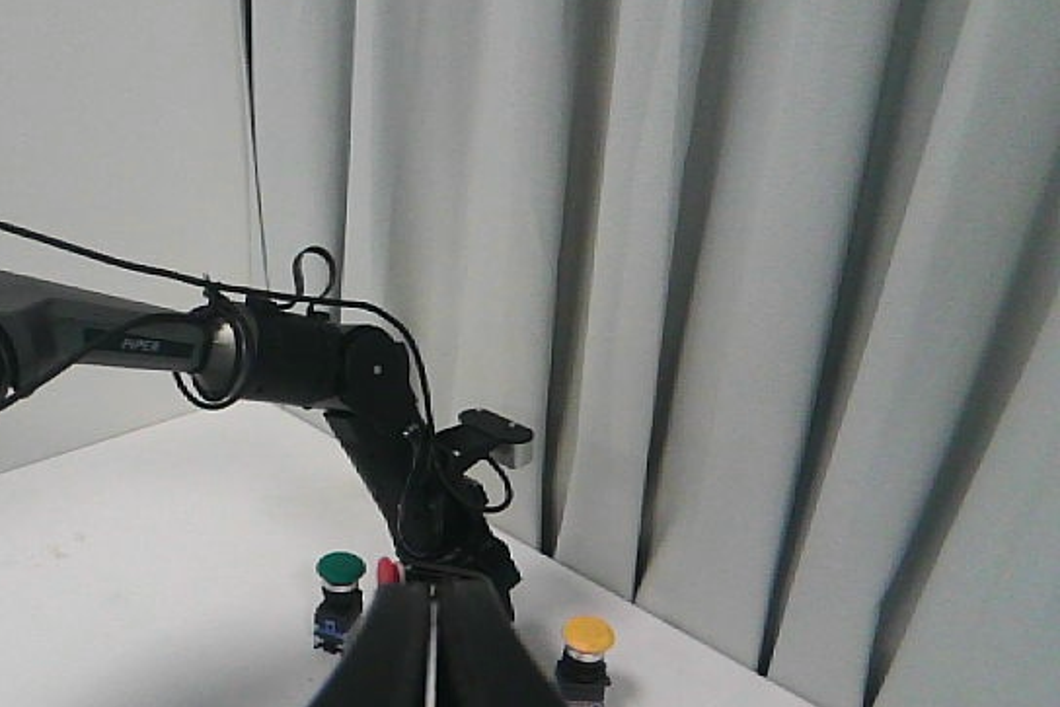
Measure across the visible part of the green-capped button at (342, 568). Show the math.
True size ≈ 3.8 cm
Edges: (316, 568), (365, 568)
Size in the image = 365 - 316 = 49 px
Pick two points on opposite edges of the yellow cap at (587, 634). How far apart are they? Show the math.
True size ≈ 3.6 cm
Edges: (564, 634), (612, 634)
Size in the image = 612 - 564 = 48 px
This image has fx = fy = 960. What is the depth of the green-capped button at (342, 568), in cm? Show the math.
Distance = focal length × true size / size in the image = 960 × 3.8 / 49 = 74.4 cm
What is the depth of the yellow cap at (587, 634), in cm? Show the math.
Distance = focal length × true size / size in the image = 960 × 3.6 / 48 = 72.0 cm
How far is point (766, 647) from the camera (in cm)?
80.8
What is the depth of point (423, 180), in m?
0.885
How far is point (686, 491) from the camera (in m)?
0.782
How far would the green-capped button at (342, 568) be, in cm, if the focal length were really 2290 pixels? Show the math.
Distance = focal length × true size / size in the image = 2290 × 3.8 / 49 = 177.6 cm
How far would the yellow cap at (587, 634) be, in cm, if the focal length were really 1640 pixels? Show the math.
Distance = focal length × true size / size in the image = 1640 × 3.6 / 48 = 123.0 cm
